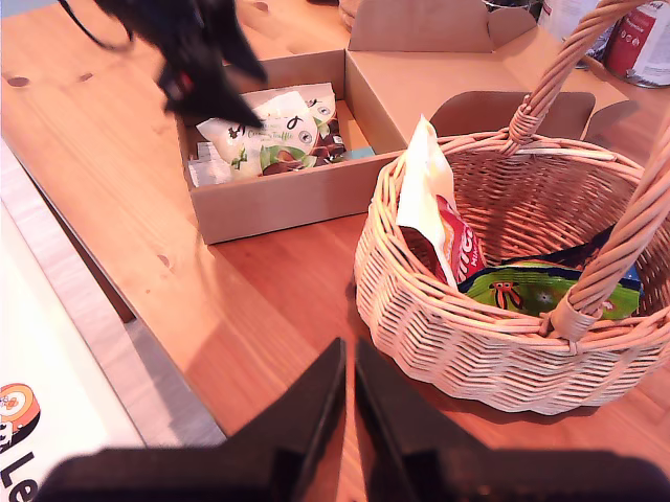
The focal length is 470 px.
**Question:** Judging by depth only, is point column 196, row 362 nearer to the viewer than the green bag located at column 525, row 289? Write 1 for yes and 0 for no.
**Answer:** 0

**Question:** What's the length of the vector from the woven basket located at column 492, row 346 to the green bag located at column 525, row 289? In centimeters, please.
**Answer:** 5.0 cm

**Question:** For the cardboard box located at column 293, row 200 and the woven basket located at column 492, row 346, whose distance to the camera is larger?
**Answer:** The cardboard box is the farther one.

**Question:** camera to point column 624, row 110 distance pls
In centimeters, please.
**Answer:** That's 49.6 cm.

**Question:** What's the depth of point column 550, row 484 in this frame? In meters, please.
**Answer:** It's about 0.052 m away.

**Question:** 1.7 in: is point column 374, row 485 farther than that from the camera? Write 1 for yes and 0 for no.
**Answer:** 1

